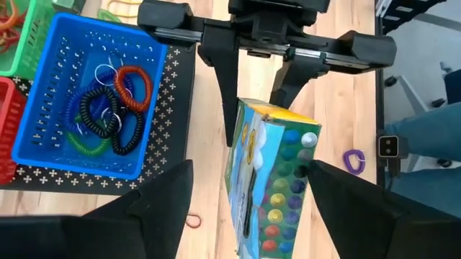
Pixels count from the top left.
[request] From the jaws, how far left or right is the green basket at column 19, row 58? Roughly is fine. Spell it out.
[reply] Twenty-one centimetres left.
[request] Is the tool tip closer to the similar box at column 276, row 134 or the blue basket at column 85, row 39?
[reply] The similar box.
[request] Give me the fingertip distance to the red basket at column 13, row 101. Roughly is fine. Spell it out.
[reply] Twenty-five centimetres.
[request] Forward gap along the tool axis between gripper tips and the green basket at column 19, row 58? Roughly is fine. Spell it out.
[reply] Thirteen centimetres.
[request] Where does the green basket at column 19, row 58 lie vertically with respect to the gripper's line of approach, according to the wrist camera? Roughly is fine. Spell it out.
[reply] Five centimetres up.
